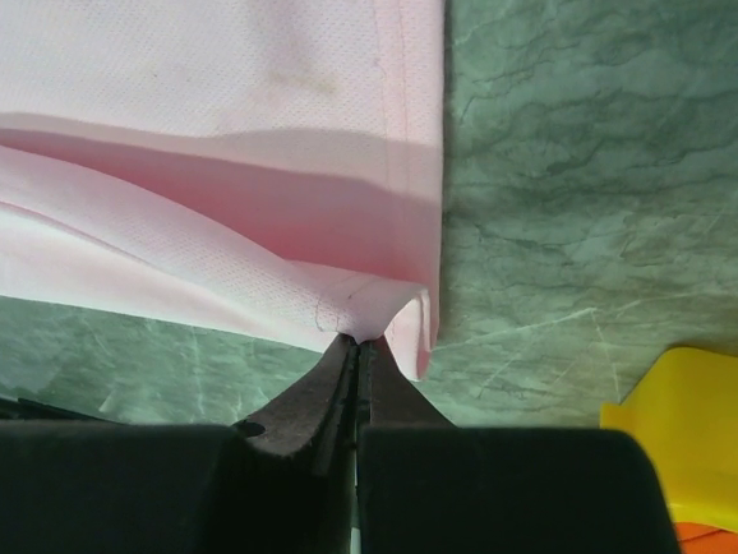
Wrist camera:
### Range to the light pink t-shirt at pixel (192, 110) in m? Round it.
Roughly 0.16 meters from the viewpoint.

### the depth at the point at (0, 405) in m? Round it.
Roughly 0.56 meters.

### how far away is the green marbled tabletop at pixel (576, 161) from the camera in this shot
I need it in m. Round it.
About 0.13 meters from the camera.

